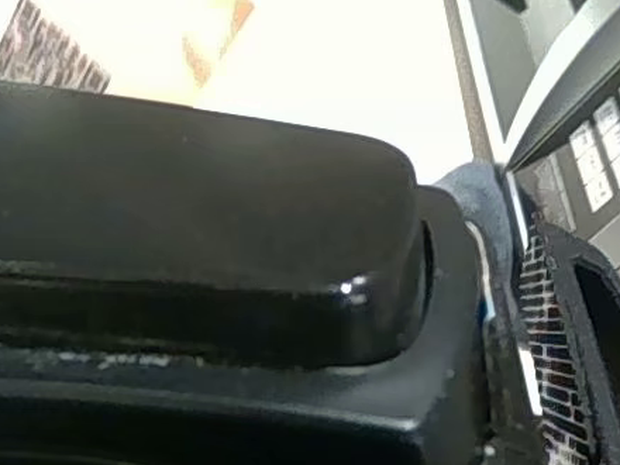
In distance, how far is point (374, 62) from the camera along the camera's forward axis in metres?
0.634

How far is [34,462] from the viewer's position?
6.1cm

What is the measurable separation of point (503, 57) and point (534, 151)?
122 millimetres

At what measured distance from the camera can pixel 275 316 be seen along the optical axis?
0.198ft

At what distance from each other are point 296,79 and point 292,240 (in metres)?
0.507

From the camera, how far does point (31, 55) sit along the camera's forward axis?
30.9cm

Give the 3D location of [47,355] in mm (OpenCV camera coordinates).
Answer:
(-17, 8, 61)

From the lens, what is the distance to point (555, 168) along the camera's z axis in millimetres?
521

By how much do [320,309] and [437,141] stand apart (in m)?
0.562

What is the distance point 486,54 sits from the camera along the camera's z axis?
0.664 metres

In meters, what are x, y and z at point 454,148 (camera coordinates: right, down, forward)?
(0.098, -0.056, 0.622)

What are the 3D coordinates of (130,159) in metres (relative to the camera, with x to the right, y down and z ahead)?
(-0.014, -0.006, 0.073)

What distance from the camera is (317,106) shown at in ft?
1.823

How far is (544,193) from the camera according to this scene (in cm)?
52.0

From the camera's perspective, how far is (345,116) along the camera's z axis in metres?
0.568
